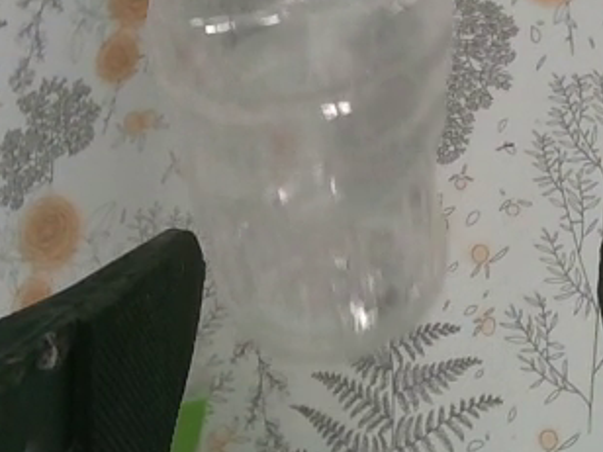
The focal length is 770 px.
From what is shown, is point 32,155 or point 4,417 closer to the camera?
point 4,417

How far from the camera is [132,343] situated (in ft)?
0.39

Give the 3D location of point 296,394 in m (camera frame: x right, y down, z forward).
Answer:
(-0.001, 0.082, 0.389)

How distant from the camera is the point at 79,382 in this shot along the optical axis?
0.10 m

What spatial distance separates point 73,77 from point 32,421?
401 mm

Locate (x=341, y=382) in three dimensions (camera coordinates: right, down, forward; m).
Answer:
(0.020, 0.076, 0.382)

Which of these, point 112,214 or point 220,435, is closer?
point 220,435

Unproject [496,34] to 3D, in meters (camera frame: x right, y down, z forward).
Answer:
(0.099, -0.097, 0.375)

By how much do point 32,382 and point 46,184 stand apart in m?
0.39

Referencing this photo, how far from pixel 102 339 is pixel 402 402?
28.0 centimetres

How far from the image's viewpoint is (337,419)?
0.38 metres

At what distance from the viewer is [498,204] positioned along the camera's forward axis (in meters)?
0.36

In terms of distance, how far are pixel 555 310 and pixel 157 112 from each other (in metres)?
0.24

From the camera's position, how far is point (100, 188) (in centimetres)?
44.6

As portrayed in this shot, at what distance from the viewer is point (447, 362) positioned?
1.196 feet

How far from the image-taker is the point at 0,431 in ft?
0.28

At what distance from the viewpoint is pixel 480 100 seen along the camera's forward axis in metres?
0.37

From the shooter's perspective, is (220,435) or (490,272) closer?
(490,272)

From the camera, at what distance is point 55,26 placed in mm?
474

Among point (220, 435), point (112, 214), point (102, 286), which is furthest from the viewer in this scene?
point (112, 214)

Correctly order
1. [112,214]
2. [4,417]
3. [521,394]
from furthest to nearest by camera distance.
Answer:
[112,214]
[521,394]
[4,417]

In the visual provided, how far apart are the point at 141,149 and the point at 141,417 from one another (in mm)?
330

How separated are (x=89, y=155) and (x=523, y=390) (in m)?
0.27
